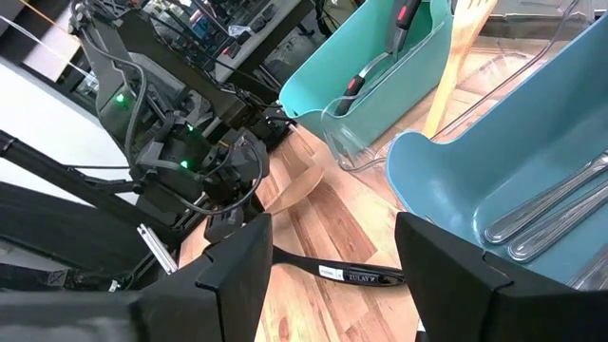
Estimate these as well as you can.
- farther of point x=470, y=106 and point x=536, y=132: point x=470, y=106
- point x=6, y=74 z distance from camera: 2.79m
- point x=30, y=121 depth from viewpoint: 2.92m
